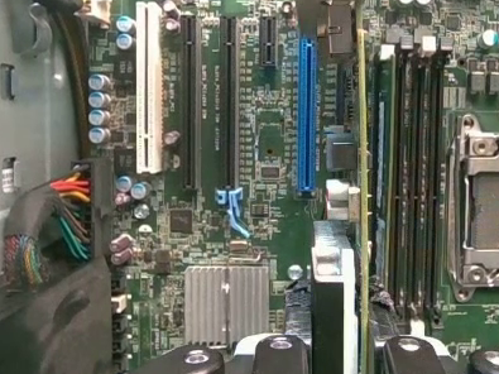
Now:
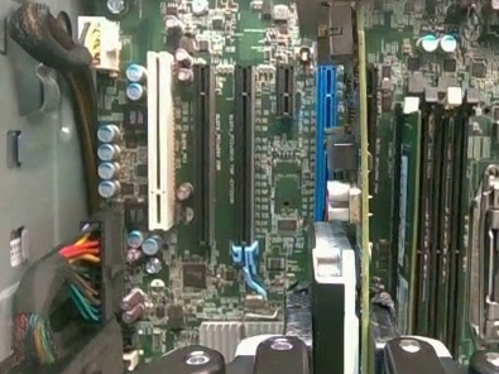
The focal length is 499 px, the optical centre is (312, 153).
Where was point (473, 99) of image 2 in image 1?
[446, 46]
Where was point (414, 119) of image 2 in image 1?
[390, 65]
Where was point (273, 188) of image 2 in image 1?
[257, 137]
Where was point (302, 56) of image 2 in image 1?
[284, 9]
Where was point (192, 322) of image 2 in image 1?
[178, 267]
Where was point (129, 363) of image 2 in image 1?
[117, 305]
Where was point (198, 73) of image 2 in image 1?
[185, 24]
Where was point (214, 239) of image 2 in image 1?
[199, 185]
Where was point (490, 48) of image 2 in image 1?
[464, 2]
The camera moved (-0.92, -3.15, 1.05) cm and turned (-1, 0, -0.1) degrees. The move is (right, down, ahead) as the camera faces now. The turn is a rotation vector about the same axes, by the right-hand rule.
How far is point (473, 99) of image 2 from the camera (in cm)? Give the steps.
In image 1: (446, 46)
Lens distortion: small
With the camera's turn undone = (446, 46) rotated by (1, 0, 0.1) degrees = (447, 37)
Disparity in y = 37 - 99 = -62 px
Pixels from centre = 37 - 153 = -116 px
Depth = (focal length · move down - pixels from centre · move ahead) / disparity = (499 · (-3.15) - (-116) · 1.05) / (-62) = (-1571.85 - (-121.8)) / (-62) = -1450.05 / (-62) = 23.4 cm
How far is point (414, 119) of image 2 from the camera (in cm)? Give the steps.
In image 1: (390, 65)
Lens distortion: small
With the camera's turn undone = (390, 65) rotated by (1, 0, 0.1) degrees = (390, 56)
Disparity in y = 56 - 119 = -63 px
Pixels from centre = 56 - 153 = -97 px
Depth = (focal length · move down - pixels from centre · move ahead) / disparity = (499 · (-3.15) - (-97) · 1.05) / (-63) = (-1571.85 - (-101.85)) / (-63) = -1470 / (-63) = 23.3 cm
